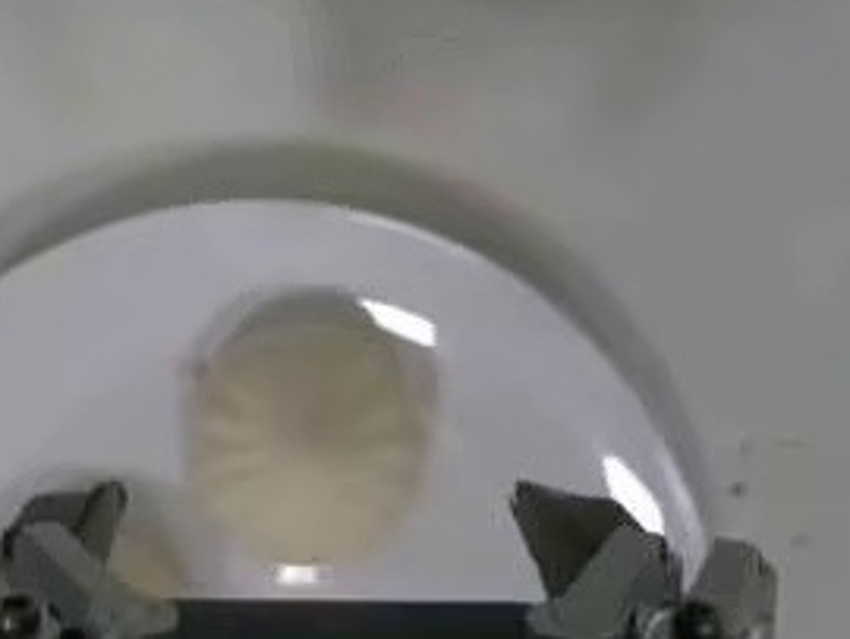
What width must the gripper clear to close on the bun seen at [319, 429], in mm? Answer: around 82 millimeters
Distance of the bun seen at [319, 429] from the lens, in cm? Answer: around 33.5 centimeters
